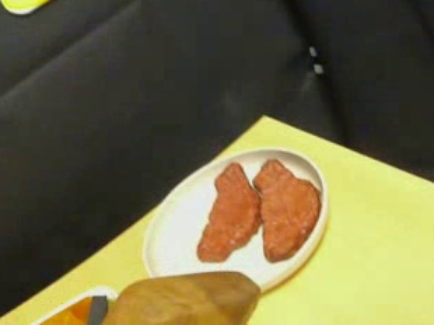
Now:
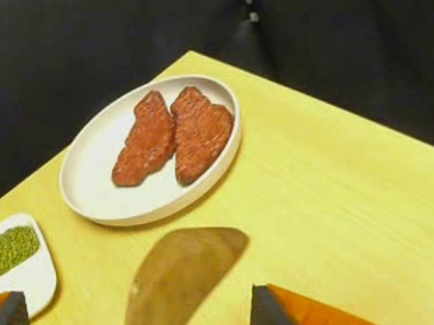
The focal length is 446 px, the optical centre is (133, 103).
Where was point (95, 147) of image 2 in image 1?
[177, 221]
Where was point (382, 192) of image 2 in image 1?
out of view
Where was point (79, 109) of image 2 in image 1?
[153, 179]
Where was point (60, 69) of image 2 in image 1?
[133, 133]
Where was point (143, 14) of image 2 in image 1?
[213, 74]
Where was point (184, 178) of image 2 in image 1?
[272, 256]
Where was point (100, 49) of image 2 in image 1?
[171, 112]
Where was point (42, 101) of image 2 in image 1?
[116, 166]
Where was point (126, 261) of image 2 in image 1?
out of view
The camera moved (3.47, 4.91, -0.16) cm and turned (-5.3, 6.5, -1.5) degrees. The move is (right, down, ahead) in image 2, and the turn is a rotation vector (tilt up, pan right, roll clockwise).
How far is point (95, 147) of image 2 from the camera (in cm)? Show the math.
In image 1: (177, 221)
Lens distortion: too large to triangulate
Depth ≈ 50.1 cm
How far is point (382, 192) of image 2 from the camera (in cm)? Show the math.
In image 1: out of view, so can't triangulate
Depth ≈ 28.9 cm
